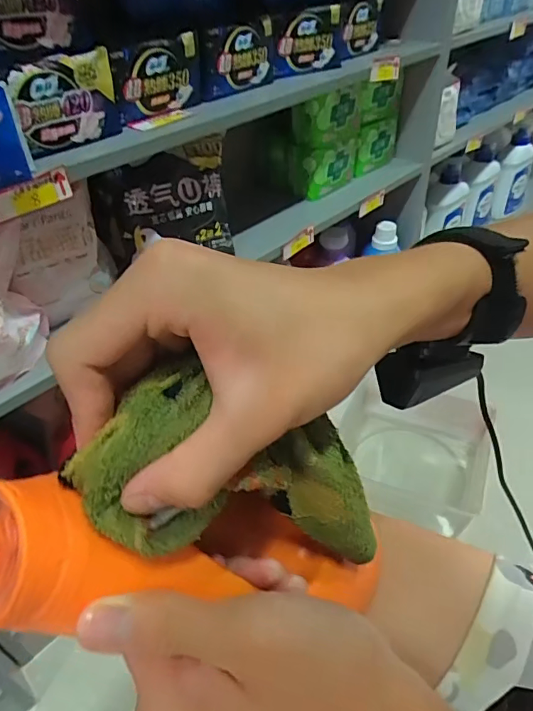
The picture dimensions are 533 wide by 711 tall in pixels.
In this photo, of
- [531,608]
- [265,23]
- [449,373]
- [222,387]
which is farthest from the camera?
[265,23]

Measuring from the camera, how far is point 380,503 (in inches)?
37.22

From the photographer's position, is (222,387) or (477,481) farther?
(477,481)

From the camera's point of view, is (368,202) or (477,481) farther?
(477,481)

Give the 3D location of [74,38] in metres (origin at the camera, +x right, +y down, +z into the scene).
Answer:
(-0.212, -0.349, 0.539)

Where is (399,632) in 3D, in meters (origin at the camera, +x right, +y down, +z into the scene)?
(0.106, 0.222, 0.393)

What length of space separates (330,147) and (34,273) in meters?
0.604

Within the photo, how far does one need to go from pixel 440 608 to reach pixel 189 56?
70.1 centimetres

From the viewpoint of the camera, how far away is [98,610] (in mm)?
179

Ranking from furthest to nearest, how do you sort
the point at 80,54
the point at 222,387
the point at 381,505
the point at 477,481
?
the point at 477,481
the point at 381,505
the point at 80,54
the point at 222,387

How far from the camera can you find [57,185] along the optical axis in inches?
21.12

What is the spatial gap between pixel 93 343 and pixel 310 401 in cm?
8.0

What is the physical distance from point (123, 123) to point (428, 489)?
40.39 inches

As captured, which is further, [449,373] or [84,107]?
[84,107]

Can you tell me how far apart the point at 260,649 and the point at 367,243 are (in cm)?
111.2

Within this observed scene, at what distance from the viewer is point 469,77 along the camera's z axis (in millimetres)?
1288

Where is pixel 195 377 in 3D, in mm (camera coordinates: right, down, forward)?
(-28, 9, 192)

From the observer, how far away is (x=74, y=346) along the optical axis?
16.4cm

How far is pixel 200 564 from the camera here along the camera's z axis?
8.36 inches

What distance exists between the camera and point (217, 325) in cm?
17.0

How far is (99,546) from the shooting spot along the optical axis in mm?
182

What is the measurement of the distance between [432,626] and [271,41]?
2.591ft

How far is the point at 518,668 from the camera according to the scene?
1.197ft
